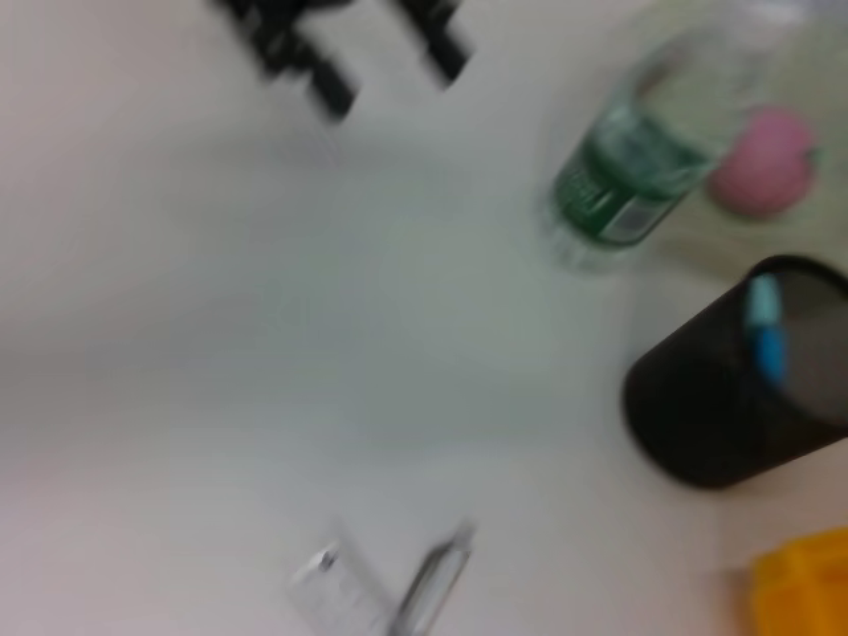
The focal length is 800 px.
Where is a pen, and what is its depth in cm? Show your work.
Pixel: (432, 590)
Edges: (417, 572), (451, 591)
Size in the image = √((451 - 417)² + (591 - 572)²) = 39 px
Actual size ≈ 1.6 cm
Distance from the camera = focal length × actual size / size in the image = 800 × 1.6 / 39 = 32.8 cm
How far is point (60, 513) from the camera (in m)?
0.31
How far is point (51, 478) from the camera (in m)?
0.32
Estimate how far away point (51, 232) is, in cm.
36.2
